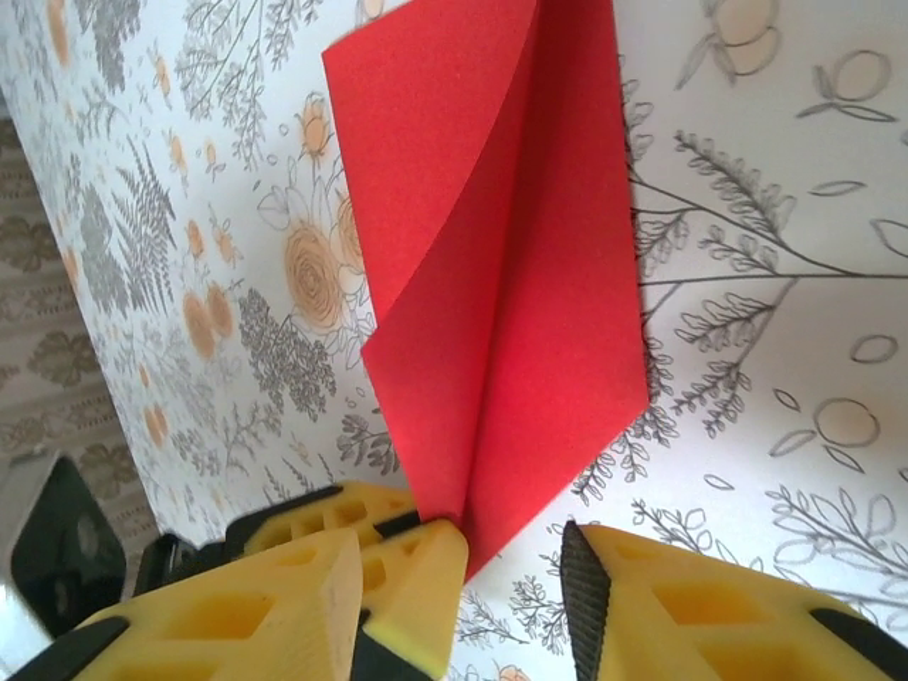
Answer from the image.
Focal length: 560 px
**Question:** Estimate the sideways and vertical offset of the sheet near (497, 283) from the gripper's line of sight.
**Answer:** right by 0.9 cm / up by 2.7 cm

